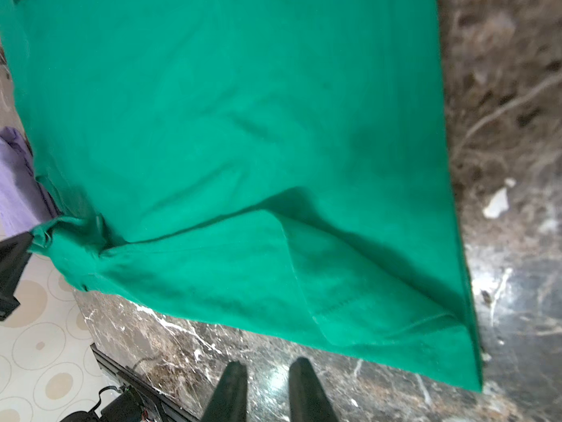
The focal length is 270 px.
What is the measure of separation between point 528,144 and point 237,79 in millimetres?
135

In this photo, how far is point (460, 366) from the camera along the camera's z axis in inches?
5.04

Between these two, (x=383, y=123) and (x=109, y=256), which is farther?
(x=109, y=256)

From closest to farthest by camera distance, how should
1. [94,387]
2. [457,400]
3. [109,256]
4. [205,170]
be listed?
1. [457,400]
2. [205,170]
3. [109,256]
4. [94,387]

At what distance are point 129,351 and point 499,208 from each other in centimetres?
59.3

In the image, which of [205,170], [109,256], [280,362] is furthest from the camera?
[109,256]

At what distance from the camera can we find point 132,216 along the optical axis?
0.29 m

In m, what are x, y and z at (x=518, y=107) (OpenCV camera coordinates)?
(0.081, -0.033, 0.098)

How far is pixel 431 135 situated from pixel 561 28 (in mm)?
42

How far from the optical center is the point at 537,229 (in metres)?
0.10

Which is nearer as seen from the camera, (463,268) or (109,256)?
(463,268)

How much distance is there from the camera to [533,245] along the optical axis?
0.348 ft

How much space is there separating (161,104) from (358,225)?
0.544 ft

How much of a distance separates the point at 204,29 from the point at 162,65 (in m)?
0.05

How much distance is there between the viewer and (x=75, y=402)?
2.215ft

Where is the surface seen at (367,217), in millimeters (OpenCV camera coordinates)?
(43, 3, 139)

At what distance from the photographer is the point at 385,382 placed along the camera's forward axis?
16.4 cm

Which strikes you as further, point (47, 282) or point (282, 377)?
point (47, 282)

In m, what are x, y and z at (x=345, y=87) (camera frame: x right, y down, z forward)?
(0.029, -0.052, 0.127)

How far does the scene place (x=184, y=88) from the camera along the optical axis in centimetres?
18.5

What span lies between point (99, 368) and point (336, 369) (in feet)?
2.74

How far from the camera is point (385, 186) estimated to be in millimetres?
130

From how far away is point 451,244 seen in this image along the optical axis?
0.12 metres
